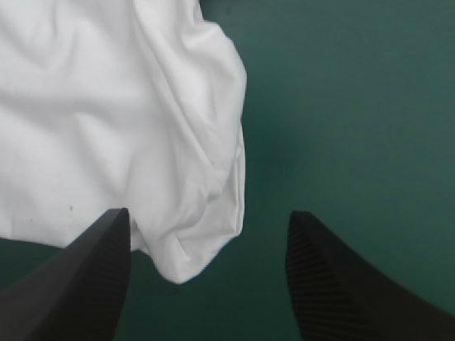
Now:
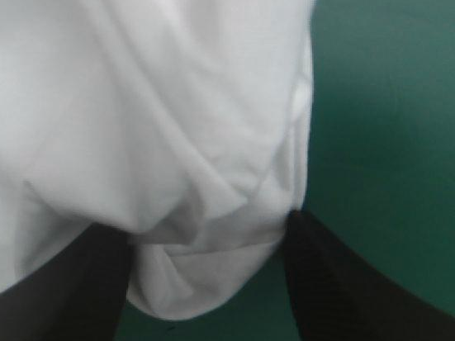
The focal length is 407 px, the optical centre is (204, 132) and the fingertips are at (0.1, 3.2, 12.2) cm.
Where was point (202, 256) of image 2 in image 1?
[193, 241]
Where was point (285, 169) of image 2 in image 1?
[234, 189]
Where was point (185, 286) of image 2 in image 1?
[186, 256]
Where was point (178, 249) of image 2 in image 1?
[184, 234]
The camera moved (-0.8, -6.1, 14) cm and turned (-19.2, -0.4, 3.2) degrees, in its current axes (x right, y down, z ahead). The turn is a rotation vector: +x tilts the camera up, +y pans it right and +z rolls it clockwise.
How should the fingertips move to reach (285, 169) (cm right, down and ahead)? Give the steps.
Match in image 1: (234, 189)
Lens distortion: small
Corrected for the turn = (234, 189) rotated by (19.2, 0.4, -3.2) degrees = (237, 49)
Disparity in y = 49 − 169 = -120 px
Pixels from centre = 49 − 132 = -83 px
Depth = (focal length × move down − pixels from centre × move ahead) / disparity = (407 × (-6.1) − (-83) × 14) / (-120) = (-2482.7 − (-1162)) / (-120) = -1320.7 / (-120) = 11.0 cm
Right of the camera = (x − centre x) × depth / focal length = (285 − 204) × 11.0 / 407 = 2.2 cm
Down from the camera = (y − centre y) × depth / focal length = (169 − 132) × 11.0 / 407 = 1.0 cm
From the fingertips = (right, down, depth) − fingertips = (2.2, 1.0, 11.0) − (0.1, 3.2, 12.2) = (2.1, -2.2, -1.2) cm
Between the fingers? no
